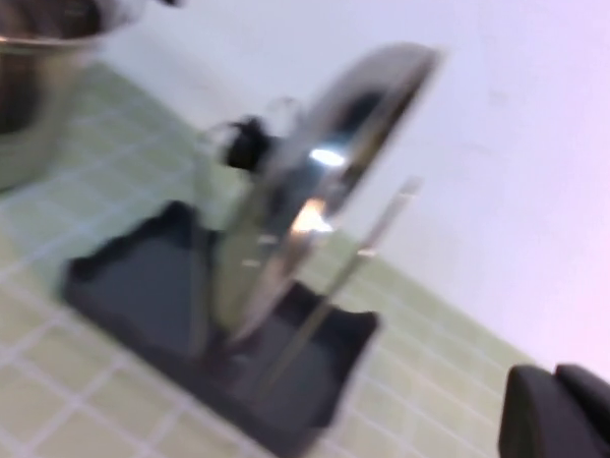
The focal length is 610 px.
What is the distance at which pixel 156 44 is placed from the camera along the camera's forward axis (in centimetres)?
64.1

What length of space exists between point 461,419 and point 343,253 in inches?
7.43

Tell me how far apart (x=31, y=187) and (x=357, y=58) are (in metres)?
0.301

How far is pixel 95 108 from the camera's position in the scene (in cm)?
57.8

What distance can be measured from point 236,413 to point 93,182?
0.228 metres

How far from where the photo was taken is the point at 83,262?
1.378 ft

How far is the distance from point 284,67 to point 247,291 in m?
0.346

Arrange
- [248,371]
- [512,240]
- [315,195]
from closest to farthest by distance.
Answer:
[315,195] → [248,371] → [512,240]

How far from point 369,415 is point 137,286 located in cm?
19.5

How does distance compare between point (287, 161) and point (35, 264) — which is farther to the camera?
point (35, 264)

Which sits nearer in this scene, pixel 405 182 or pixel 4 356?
pixel 4 356

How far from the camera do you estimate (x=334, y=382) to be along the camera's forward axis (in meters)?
0.468

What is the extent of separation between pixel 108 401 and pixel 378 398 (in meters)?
0.208

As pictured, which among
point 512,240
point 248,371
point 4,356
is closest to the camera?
point 4,356

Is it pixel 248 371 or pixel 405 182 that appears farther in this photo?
pixel 405 182

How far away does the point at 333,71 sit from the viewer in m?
0.585

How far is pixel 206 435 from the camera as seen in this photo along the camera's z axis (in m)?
0.378

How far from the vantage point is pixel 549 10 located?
0.494m

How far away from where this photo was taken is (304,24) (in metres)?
0.579

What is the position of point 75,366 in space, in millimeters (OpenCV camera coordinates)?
(-138, 83, 372)

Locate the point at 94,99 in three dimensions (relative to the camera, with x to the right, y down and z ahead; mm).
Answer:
(-198, -122, 588)

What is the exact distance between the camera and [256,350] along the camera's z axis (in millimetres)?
456

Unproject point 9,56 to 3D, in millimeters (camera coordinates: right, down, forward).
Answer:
(-175, -102, 370)
